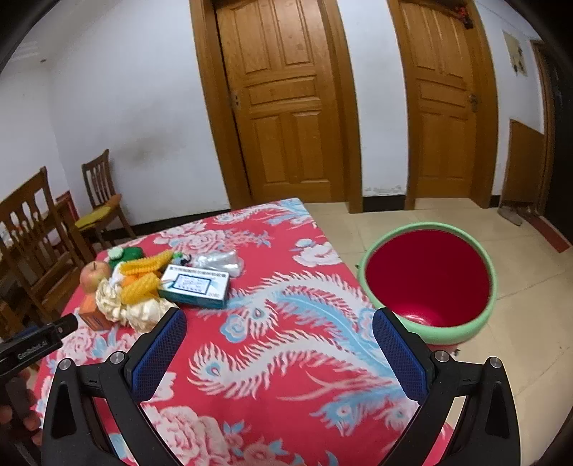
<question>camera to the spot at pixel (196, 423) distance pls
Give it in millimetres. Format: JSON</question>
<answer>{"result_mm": 141}</answer>
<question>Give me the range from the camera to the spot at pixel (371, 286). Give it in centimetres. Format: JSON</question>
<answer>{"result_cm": 38.3}</answer>
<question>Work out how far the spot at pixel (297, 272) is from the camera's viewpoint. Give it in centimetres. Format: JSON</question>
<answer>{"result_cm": 29.7}</answer>
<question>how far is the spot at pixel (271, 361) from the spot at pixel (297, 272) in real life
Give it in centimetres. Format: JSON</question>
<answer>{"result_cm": 13.2}</answer>
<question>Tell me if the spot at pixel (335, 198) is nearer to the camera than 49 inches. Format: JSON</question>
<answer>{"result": false}</answer>
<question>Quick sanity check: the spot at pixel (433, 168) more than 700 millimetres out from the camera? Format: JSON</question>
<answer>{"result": true}</answer>
